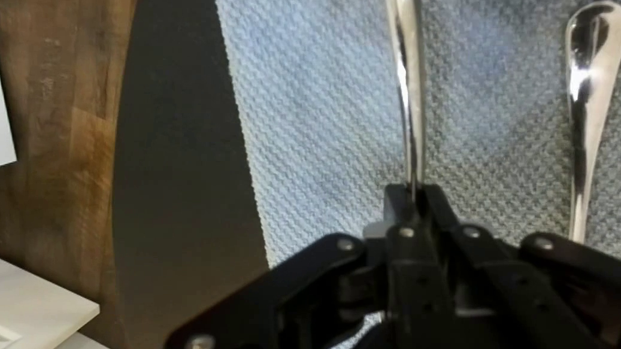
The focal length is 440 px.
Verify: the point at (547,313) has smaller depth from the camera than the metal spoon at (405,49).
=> yes
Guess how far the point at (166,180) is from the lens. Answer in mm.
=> 267 mm
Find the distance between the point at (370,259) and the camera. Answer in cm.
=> 12.3 cm
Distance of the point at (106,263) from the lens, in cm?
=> 148.4 cm
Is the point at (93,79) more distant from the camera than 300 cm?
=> no
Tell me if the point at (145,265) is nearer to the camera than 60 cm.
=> yes
